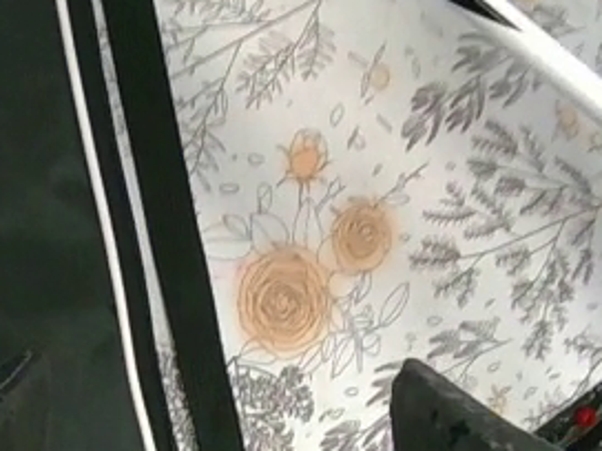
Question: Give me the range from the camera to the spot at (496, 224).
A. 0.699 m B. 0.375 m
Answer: B.

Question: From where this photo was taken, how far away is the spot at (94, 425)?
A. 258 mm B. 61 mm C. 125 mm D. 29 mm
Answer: A.

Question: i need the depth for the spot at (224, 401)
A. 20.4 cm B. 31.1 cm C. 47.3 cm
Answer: B.

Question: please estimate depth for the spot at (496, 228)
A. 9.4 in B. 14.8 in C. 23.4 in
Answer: B.

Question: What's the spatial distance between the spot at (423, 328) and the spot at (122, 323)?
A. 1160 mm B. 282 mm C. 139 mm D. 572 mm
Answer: C.

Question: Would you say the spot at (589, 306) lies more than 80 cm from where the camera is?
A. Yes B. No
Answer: B.

